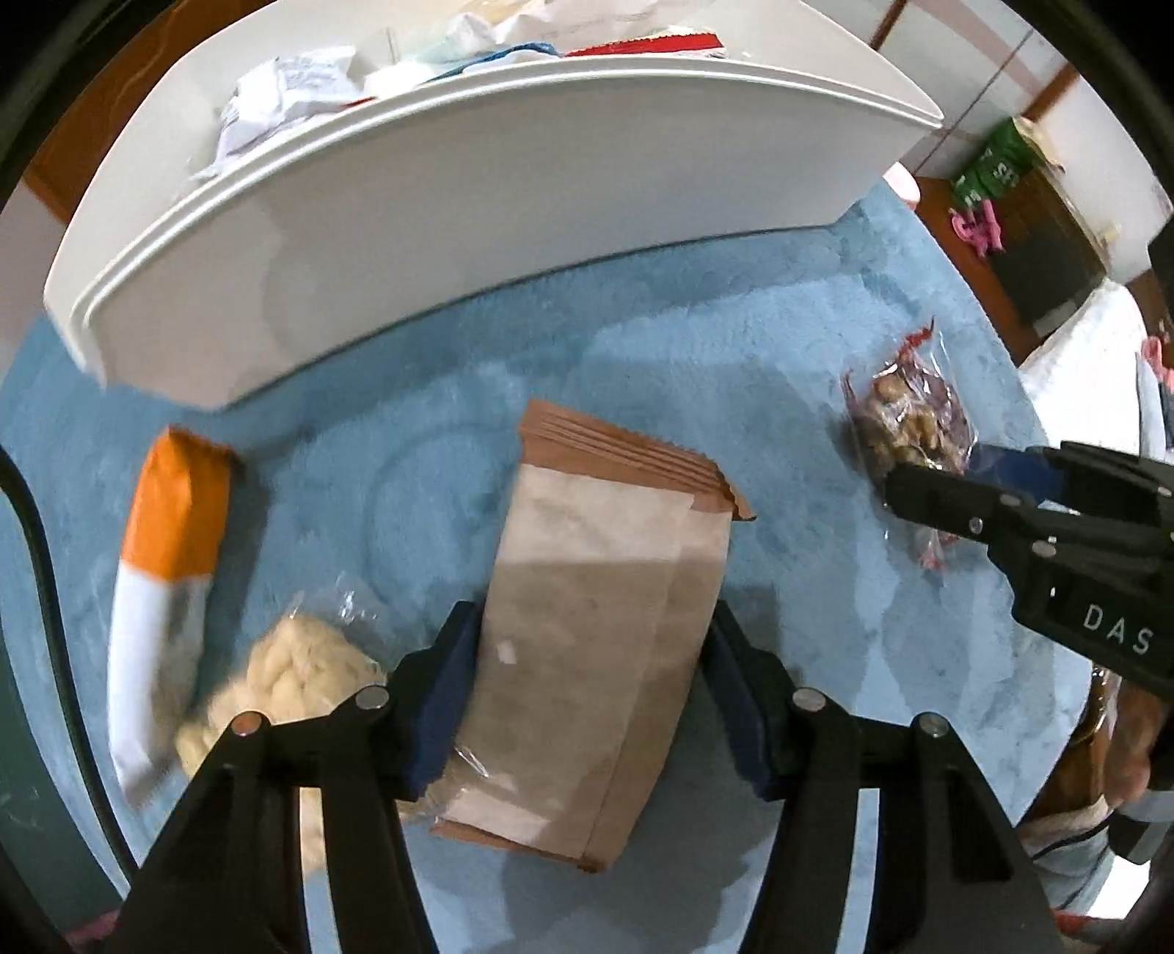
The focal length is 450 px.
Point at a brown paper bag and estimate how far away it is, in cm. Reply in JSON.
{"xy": [610, 624], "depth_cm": 9.6}
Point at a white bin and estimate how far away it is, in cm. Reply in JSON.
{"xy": [470, 191], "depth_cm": 8.3}
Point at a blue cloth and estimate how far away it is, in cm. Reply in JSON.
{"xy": [808, 353], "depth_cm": 13.7}
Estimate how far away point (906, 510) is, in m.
0.12
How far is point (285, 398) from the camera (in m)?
0.12
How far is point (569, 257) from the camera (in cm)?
12.9
